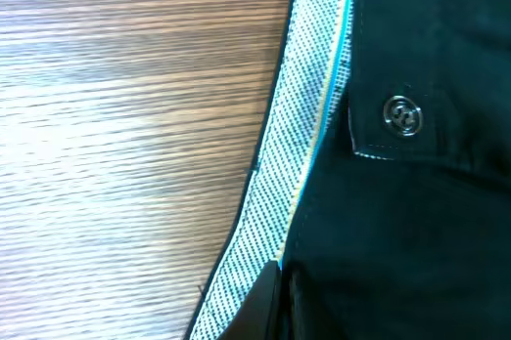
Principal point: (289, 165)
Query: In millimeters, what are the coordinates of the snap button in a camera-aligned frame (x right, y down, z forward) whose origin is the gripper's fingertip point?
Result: 44, -54, 25
